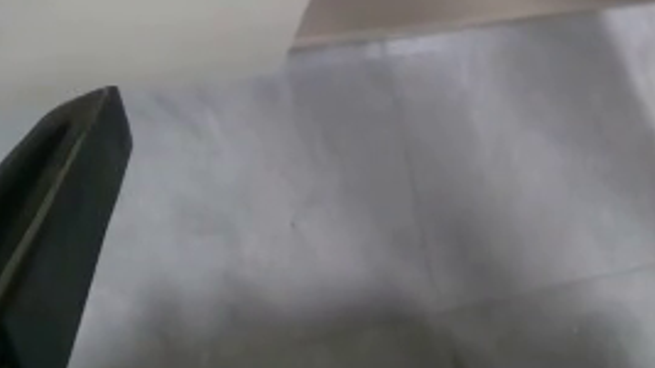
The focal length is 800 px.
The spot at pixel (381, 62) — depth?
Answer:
Roughly 0.773 m from the viewpoint.
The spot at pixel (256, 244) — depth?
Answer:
Roughly 0.728 m from the viewpoint.
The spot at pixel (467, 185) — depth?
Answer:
Roughly 0.767 m from the viewpoint.
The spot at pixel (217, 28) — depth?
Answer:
Roughly 0.518 m from the viewpoint.
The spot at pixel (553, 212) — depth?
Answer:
Roughly 0.777 m from the viewpoint.
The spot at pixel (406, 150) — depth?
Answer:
Roughly 0.763 m from the viewpoint.
